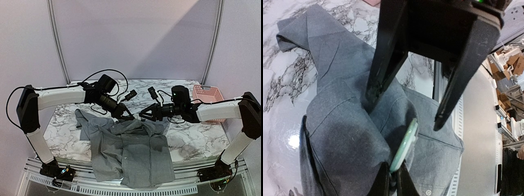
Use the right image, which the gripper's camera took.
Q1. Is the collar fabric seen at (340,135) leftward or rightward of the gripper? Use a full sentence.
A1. To bring the tool in line with the collar fabric seen at (340,135), nudge it left.

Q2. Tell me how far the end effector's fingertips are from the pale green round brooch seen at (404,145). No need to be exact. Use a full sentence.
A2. From the end effector fingertips to the pale green round brooch seen at (404,145) it is 1 in.

